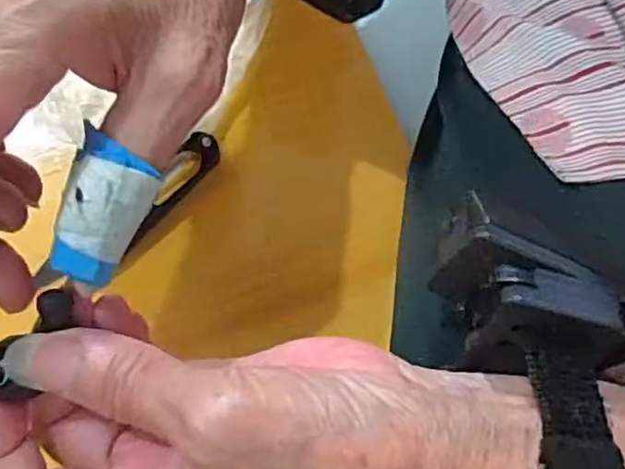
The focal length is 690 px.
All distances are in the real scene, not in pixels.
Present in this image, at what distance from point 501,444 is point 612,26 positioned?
0.614 feet

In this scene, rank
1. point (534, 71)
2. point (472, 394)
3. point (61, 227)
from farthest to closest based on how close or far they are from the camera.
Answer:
point (534, 71) → point (472, 394) → point (61, 227)

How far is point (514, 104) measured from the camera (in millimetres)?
280

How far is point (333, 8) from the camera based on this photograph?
0.764 ft

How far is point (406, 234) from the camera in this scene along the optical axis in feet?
1.02

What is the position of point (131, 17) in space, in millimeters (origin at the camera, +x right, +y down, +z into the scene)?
(-45, -54, 165)

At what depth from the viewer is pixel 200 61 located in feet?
0.59

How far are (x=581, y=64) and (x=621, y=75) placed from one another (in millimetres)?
15

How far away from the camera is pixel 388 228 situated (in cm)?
31.0

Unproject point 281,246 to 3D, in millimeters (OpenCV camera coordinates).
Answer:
(-14, 5, 306)

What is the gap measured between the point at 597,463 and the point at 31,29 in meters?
0.17

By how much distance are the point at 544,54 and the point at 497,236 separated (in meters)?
0.12

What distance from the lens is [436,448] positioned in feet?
0.58

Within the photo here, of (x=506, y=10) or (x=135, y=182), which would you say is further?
(x=506, y=10)

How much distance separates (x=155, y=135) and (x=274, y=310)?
13.3 cm

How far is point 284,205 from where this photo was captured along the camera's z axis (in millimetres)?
309

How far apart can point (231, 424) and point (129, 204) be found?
0.06 metres

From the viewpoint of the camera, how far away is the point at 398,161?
1.034 ft

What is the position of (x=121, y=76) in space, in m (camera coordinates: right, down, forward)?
(-0.051, -0.042, 0.178)

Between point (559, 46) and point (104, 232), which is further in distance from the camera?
point (559, 46)

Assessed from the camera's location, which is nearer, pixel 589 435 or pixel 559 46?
pixel 589 435

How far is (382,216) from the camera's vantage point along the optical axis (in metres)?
0.31

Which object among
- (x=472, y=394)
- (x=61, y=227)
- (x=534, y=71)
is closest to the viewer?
(x=61, y=227)
